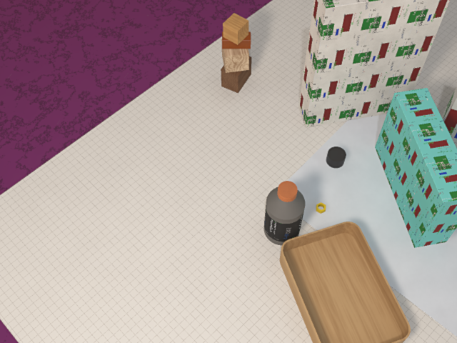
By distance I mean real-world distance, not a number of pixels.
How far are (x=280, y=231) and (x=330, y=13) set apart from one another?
347mm

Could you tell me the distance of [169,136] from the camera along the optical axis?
3.553 feet

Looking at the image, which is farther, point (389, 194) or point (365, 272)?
point (389, 194)

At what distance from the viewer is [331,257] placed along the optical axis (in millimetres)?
943

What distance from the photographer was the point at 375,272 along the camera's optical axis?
913mm

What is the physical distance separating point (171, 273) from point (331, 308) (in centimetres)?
26.6

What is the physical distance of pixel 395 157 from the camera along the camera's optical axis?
97.1cm

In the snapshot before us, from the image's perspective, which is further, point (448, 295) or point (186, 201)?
point (186, 201)

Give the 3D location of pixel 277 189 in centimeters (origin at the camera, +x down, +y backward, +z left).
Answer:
(2.9, -88.8, -7.7)

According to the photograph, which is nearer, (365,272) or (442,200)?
(442,200)

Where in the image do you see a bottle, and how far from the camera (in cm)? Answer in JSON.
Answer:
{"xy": [283, 213], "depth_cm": 87.5}

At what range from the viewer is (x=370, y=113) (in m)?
1.09

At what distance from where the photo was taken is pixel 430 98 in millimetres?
920

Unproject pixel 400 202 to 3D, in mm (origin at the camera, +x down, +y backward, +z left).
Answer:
(54, -979, -298)

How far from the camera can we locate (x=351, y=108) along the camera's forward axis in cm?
106.5

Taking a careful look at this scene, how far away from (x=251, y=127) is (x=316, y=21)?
26.6cm

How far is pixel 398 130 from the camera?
0.94 metres

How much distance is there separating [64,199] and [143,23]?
4.203 ft

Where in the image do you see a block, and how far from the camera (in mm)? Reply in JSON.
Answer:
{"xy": [235, 28], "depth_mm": 1019}
